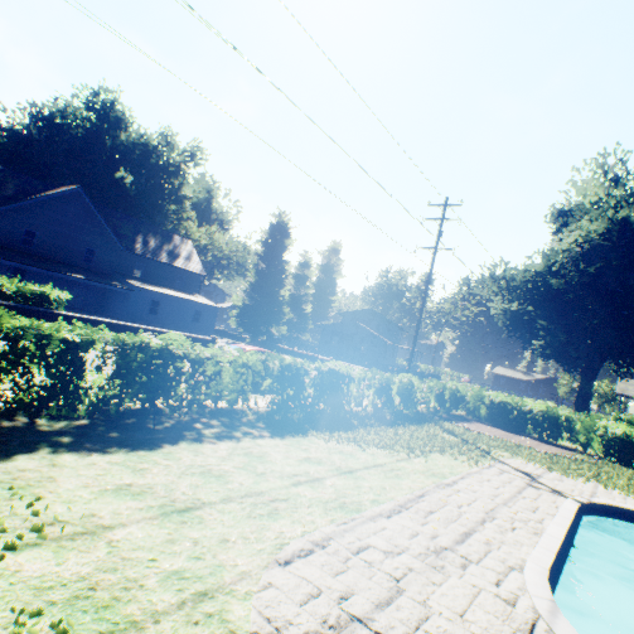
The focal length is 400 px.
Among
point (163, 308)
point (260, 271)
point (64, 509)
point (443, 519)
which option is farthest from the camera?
point (260, 271)

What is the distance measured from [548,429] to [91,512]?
885 inches

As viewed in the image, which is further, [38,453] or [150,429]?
[150,429]

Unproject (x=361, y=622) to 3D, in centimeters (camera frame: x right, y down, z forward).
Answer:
(45, 301, 392)

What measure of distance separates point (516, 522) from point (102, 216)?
48722 millimetres

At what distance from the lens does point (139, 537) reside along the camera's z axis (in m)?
4.66

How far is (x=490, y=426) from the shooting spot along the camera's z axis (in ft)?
72.3

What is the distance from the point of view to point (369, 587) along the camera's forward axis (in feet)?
14.8

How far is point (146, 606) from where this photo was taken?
363 cm

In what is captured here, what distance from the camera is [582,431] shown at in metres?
20.2

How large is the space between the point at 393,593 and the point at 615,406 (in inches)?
2962

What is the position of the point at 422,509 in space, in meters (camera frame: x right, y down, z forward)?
(1.96, 3.54, 7.22)

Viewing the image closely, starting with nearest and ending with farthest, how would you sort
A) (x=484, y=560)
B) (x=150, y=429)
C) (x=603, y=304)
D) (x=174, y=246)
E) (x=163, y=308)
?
(x=484, y=560)
(x=150, y=429)
(x=603, y=304)
(x=163, y=308)
(x=174, y=246)

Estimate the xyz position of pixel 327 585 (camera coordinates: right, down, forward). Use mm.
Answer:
(128, 2953, 4408)

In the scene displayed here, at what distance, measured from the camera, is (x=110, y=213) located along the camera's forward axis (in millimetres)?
46880

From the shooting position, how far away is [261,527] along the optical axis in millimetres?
5425

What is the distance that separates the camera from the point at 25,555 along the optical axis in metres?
4.02

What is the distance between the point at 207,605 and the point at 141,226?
51.4 metres

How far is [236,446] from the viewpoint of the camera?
8637 millimetres

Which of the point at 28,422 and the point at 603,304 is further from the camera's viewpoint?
the point at 603,304

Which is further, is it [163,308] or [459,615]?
[163,308]

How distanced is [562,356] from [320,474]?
1322 inches

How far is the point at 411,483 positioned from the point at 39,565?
267 inches
